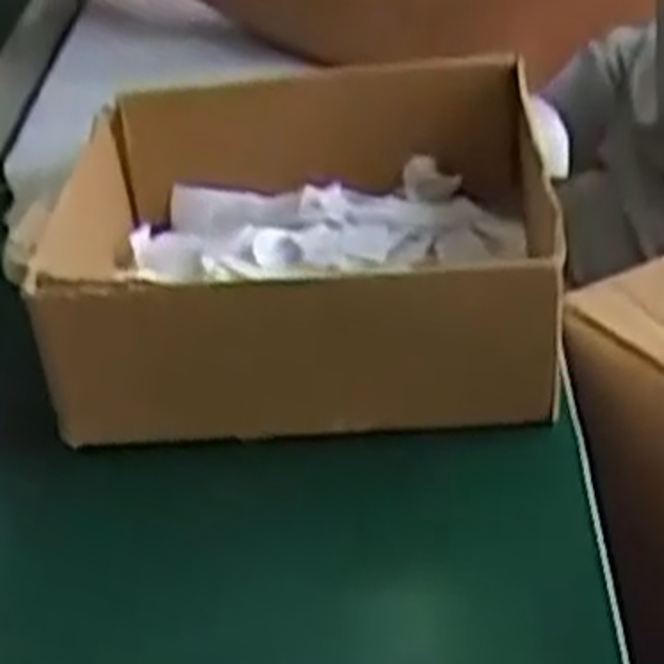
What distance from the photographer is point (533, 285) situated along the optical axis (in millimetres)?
503

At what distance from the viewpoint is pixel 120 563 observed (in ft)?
1.78

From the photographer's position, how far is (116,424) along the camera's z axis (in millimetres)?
559

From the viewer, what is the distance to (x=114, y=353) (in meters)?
0.53

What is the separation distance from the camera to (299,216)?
2.068ft

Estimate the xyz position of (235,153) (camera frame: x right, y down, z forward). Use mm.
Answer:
(-51, -93, 730)

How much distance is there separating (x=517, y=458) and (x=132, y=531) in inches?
6.08

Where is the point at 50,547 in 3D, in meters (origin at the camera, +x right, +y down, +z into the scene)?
(-0.113, 0.086, 0.540)

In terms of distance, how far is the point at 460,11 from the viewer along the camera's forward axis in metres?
0.82

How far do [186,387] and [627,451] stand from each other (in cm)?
17.3

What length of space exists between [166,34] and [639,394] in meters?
0.44

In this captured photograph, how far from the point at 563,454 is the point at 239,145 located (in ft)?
0.93

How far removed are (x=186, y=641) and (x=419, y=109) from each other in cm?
27.5

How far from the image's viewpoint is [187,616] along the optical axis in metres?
0.55

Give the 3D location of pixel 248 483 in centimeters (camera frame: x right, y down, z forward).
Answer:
(-3.3, 5.9, 52.9)

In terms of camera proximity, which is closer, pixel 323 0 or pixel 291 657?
pixel 291 657

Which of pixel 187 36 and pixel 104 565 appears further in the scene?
pixel 187 36

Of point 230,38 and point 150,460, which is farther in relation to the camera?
point 230,38

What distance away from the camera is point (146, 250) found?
0.65 meters

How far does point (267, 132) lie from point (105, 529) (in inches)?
9.81

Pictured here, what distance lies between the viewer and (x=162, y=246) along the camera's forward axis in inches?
25.39
